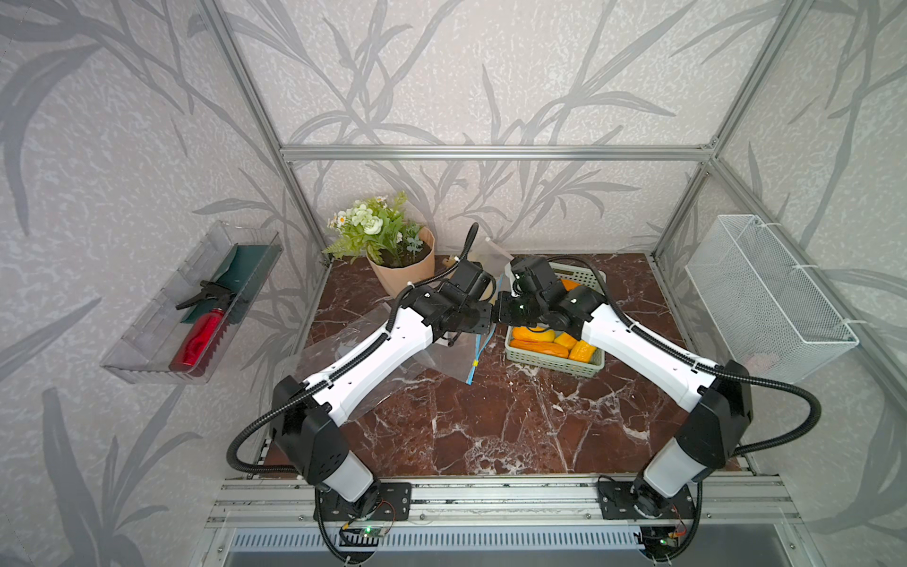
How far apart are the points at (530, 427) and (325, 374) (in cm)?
56.7
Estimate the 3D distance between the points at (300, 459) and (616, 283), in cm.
102.4
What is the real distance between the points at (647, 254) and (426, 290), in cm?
98.7
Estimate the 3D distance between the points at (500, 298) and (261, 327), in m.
0.661
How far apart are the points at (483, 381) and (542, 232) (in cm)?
56.1
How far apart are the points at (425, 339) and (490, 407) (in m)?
0.447
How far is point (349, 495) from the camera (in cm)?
60.6
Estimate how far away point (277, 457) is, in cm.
81.7
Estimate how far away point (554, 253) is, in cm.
125.2
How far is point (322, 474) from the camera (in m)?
0.451
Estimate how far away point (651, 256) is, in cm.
125.5
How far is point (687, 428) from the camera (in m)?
0.463
